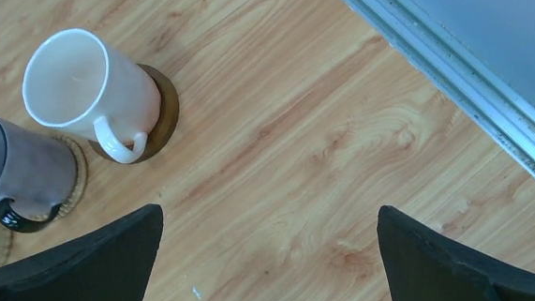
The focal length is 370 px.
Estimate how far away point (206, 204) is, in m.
0.356
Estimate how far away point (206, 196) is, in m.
0.358
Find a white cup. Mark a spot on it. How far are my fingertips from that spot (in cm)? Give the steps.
Where the fingertips would meet: pixel (268, 215), depth ≈ 14.9 cm
White cup: pixel (83, 89), depth ≈ 34.7 cm
Ahead = object depth - fingertip depth = 34.7 - 14.9 = 19.8 cm
Right of the fingertips ≈ -18.6 cm
Down from the fingertips ≈ -9.4 cm
Straight-line distance = sqrt(ahead^2 + right^2 + down^2) = sqrt(19.8^2 + (-18.6)^2 + (-9.4)^2) = 28.7 cm
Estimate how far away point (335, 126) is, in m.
0.340
